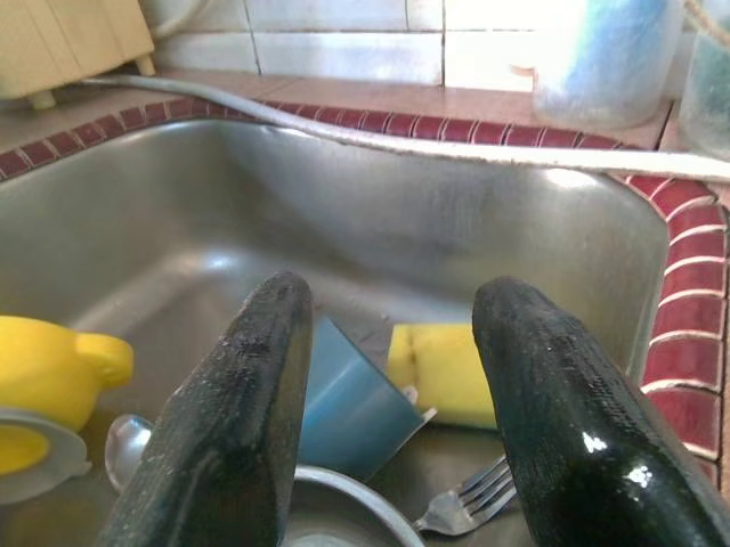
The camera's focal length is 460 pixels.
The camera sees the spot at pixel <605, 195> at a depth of 220 millimeters.
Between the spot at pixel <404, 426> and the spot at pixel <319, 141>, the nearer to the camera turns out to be the spot at pixel <404, 426>.
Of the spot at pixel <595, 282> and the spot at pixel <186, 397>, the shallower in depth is the spot at pixel <186, 397>.
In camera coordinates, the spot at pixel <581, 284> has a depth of 251 millimeters.
